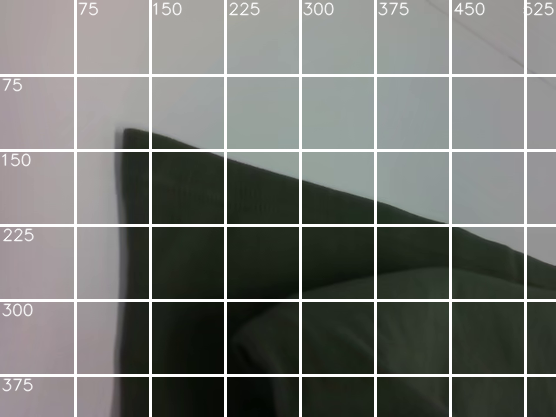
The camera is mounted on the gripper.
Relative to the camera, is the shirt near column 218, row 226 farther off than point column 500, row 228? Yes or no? no
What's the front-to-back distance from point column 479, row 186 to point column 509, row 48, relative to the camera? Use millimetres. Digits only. 97
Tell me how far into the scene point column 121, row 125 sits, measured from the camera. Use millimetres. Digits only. 206
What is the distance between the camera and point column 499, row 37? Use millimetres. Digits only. 437
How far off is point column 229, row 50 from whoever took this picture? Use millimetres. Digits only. 253
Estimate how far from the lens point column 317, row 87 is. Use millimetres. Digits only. 282
